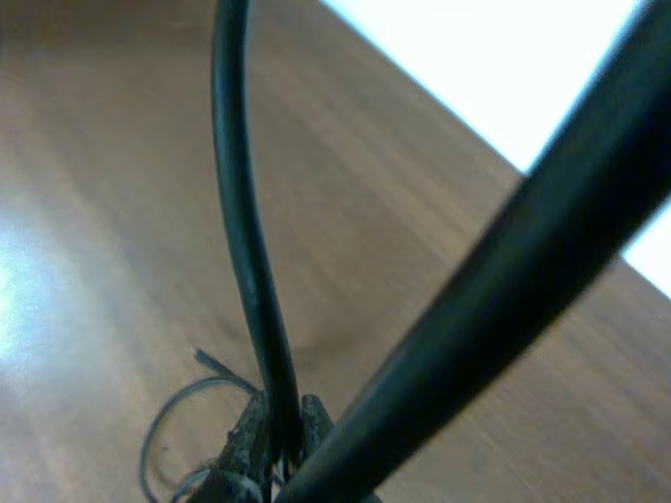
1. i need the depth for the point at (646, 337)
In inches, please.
18.8 inches
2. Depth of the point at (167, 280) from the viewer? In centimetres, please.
49.1 centimetres
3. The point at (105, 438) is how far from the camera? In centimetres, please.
42.7 centimetres
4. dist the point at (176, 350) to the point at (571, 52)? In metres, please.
0.465 metres
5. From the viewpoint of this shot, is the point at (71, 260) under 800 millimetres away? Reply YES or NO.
YES
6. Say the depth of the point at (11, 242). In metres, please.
0.505 metres
